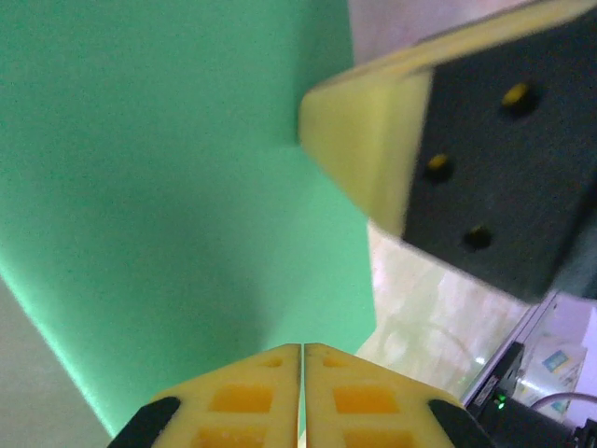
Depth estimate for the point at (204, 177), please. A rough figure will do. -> I'd estimate 8cm.
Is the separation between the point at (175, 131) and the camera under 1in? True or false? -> false
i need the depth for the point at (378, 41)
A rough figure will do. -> Approximately 12cm.
